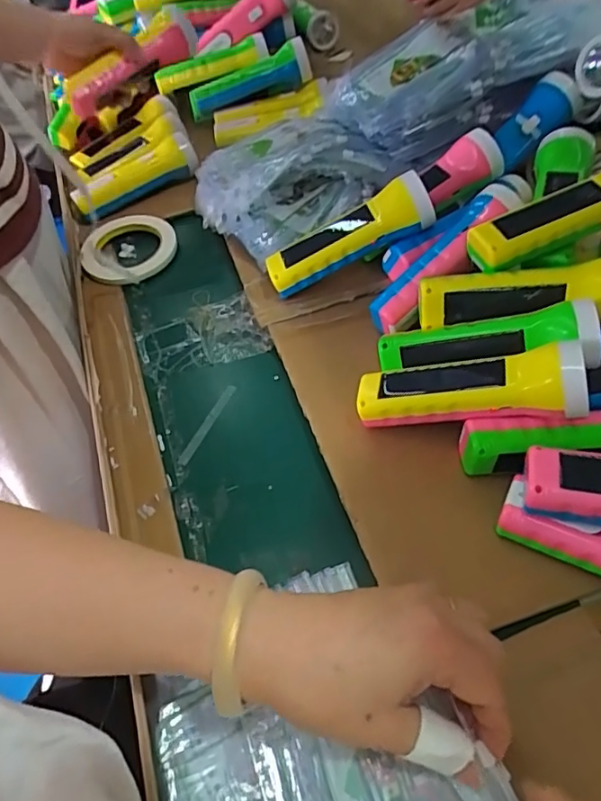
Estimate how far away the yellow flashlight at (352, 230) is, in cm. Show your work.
Endpoints: (268, 276), (428, 195)
True size ≈ 17.0 cm
Size in the image = √((428 - 268)² + (276 - 195)²) = 179 px
Focal length ≈ 550 px
Distance = focal length × true size / size in the image = 550 × 17.0 / 179 = 52.2 cm
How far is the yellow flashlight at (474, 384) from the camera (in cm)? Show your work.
Endpoints: (355, 403), (588, 378)
True size ≈ 17.4 cm
Size in the image = √((588 - 355)² + (403 - 378)²) = 234 px
Distance = focal length × true size / size in the image = 550 × 17.4 / 234 = 40.9 cm
